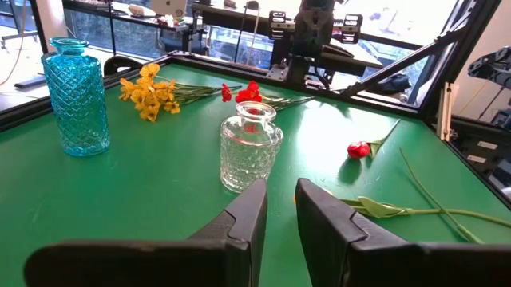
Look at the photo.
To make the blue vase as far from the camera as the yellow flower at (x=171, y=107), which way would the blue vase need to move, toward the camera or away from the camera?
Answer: away from the camera
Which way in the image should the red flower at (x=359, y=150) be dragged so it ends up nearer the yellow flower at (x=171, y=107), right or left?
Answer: left
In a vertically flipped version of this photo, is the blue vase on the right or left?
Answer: left
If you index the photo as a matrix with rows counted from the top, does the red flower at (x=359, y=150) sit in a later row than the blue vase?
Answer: yes
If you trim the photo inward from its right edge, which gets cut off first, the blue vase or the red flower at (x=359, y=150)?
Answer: the red flower
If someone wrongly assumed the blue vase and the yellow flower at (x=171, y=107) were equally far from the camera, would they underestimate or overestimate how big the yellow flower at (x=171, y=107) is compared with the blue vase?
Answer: underestimate
